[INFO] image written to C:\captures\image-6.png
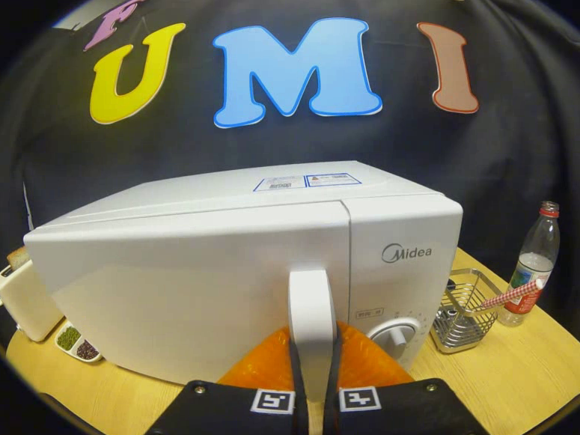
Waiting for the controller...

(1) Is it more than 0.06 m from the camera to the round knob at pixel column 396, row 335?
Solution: Yes.
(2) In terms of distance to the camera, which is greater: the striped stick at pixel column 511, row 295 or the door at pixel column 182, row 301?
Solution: The striped stick.
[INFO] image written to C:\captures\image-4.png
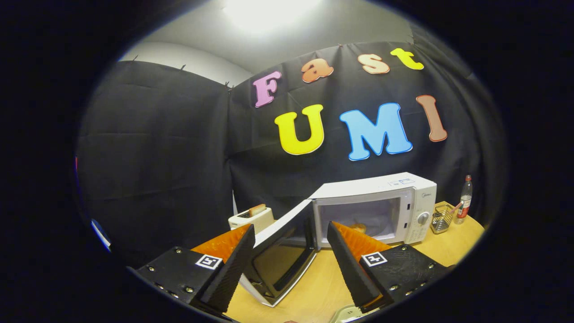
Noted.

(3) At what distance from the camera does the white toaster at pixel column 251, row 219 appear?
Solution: Approximately 0.533 m.
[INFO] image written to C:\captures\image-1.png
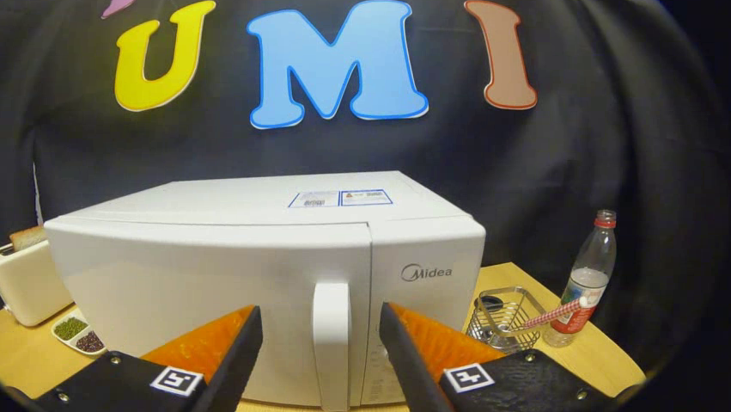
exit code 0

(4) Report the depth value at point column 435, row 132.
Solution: Approximately 0.502 m.
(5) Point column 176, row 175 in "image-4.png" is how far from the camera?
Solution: Approximately 0.664 m.
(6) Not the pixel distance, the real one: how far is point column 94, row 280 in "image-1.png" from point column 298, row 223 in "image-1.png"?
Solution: Approximately 0.211 m.
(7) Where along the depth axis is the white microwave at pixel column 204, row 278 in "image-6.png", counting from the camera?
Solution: Approximately 0.128 m.
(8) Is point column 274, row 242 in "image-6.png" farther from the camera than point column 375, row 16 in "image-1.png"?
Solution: No.
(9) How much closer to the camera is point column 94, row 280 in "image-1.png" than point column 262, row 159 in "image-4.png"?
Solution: 0.781 m.
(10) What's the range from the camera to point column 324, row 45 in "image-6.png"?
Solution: Approximately 0.384 m.
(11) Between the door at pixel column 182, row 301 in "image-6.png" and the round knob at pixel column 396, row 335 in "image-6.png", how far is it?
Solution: Approximately 0.141 m.
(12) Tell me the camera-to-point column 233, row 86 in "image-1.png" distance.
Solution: Approximately 0.470 m.
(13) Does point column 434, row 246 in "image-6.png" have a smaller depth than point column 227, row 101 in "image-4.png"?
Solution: Yes.
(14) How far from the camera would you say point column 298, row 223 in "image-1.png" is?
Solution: Approximately 0.178 m.
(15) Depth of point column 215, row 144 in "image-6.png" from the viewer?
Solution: Approximately 0.476 m.
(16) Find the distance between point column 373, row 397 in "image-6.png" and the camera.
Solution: Approximately 0.058 m.
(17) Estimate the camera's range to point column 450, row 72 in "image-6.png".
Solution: Approximately 0.364 m.
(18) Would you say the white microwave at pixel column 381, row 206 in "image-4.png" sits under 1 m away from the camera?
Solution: Yes.
